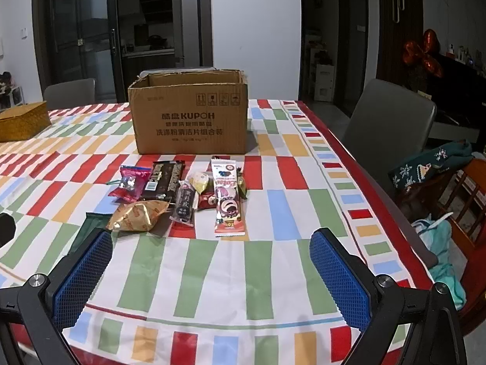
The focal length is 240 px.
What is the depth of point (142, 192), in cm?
37.6
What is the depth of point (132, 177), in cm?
38.6
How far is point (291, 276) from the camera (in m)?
0.241
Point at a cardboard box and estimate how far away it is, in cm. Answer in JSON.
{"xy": [183, 113], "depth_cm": 46.1}
